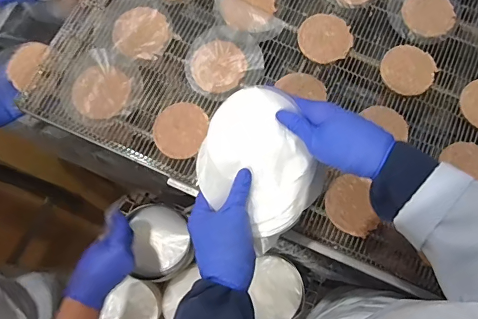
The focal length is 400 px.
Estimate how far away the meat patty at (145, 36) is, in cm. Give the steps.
Opposite edges: (111, 34), (172, 34)
Real size ≈ 9.6 cm
Size in pixels = 172 − 111 = 61 px
Distance from the camera = focal length × real size ÷ size in pixels = 400 × 9.6 ÷ 61 = 63.0 cm
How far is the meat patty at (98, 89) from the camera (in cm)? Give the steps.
Opposite edges: (71, 91), (132, 91)
Real size ≈ 9.4 cm
Size in pixels = 132 − 71 = 61 px
Distance from the camera = focal length × real size ÷ size in pixels = 400 × 9.4 ÷ 61 = 61.6 cm
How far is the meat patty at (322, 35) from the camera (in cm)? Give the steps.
Opposite edges: (297, 38), (353, 38)
Real size ≈ 9.2 cm
Size in pixels = 353 − 297 = 56 px
Distance from the camera = focal length × real size ÷ size in pixels = 400 × 9.2 ÷ 56 = 65.7 cm
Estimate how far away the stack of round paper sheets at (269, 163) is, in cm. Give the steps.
Opposite edges: (215, 110), (308, 207)
Real size ≈ 15.7 cm
Size in pixels = √((308 − 215)² + (207 − 110)²) = 134 px
Distance from the camera = focal length × real size ÷ size in pixels = 400 × 15.7 ÷ 134 = 46.9 cm
